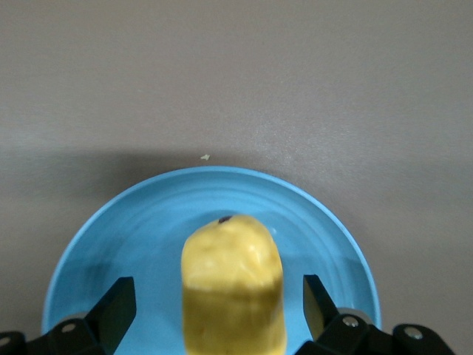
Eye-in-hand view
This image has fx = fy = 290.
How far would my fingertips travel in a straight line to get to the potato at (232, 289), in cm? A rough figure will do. Approx. 2 cm.
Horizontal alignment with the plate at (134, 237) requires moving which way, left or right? Left.
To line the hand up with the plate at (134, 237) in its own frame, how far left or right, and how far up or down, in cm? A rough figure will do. 5 cm to the left / 2 cm up.
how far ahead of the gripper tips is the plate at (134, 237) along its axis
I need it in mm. Approx. 17 mm.
